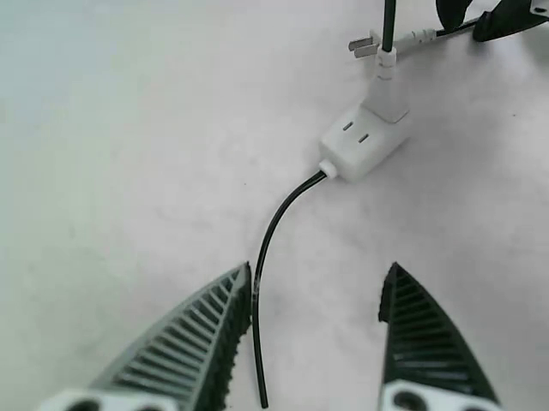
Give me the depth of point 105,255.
23.4 cm.
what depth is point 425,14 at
24.2 cm.
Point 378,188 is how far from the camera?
20.8 cm.
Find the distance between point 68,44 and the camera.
31.9 cm.
